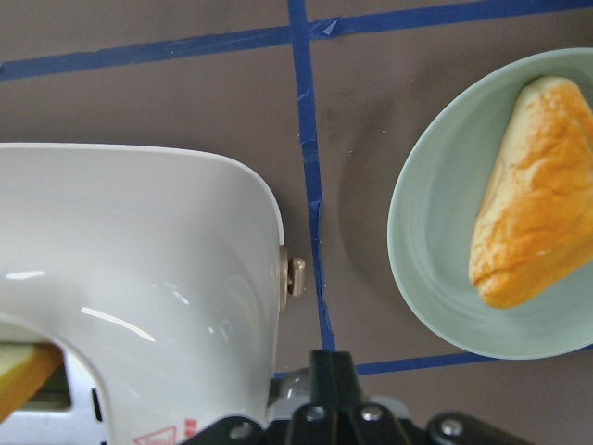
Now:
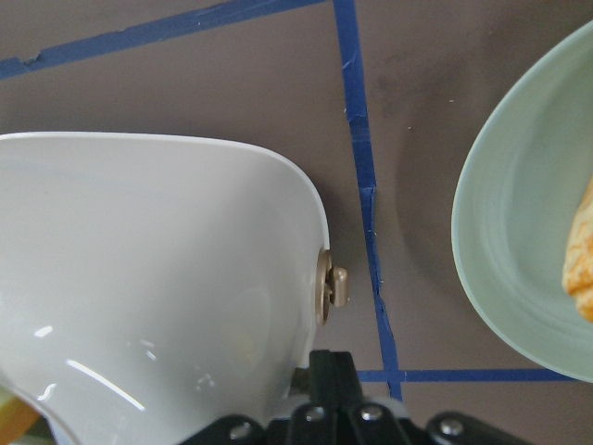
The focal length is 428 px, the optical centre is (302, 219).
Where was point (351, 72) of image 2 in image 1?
[305, 104]
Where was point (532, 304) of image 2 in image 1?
[445, 297]
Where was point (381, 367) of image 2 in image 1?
hidden
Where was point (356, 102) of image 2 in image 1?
[308, 128]
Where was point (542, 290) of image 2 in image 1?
[452, 285]
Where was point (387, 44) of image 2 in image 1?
[335, 83]
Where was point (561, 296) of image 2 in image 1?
[466, 289]
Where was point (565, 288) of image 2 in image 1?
[471, 280]
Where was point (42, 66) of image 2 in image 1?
[2, 78]
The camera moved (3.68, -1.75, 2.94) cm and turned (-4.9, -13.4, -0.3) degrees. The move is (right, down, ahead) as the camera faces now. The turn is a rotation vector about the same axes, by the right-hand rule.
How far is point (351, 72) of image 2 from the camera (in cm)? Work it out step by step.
Same point in image 1: (305, 104)
Lens distortion: small
Without the rotation = (305, 104) rotated by (4.9, 13.4, 0.3) degrees = (409, 60)
Parallax in x = 409 - 351 = 58 px
Pixels from centre = 409 - 302 = 107 px
Depth = (focal length * move right - pixels from centre * move ahead) / parallax = (428 * 3.68 - 107 * 2.94) / 58 = (1575.04 - 314.58) / 58 = 1260.46 / 58 = 21.7 cm
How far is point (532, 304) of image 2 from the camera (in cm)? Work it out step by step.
Same point in image 1: (445, 297)
Lens distortion: small
Without the rotation = (445, 297) rotated by (4.9, 13.4, 0.3) degrees = (565, 267)
Parallax in y = 267 - 304 = -37 px
Pixels from centre = 267 - 219 = 48 px
Depth = (focal length * move down - pixels from centre * move ahead) / parallax = (428 * (-1.75) - 48 * 2.94) / (-37) = (-749 - 141.12) / (-37) = -890.12 / (-37) = 24.1 cm
